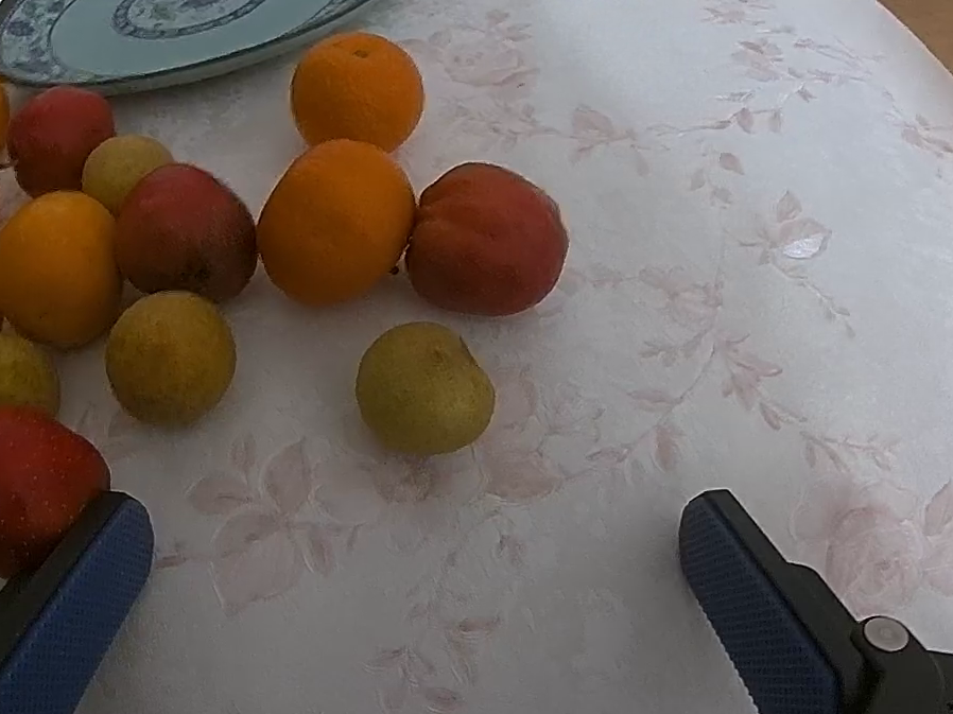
Input: Answer down or up: on screen, which way is the red apple from the cloth at <843, 290>?
Output: down
Input: Is the measured width of the lone pear below 10 mm?
Output: no
Input: If the lone pear were picked up and set down at the cloth at <843, 290>, which way would it have moved across the image: left or right?
Output: right
Input: When the cloth at <843, 290> is the comparison point, does the red apple sit closer to the camera or farther from it?
Output: closer
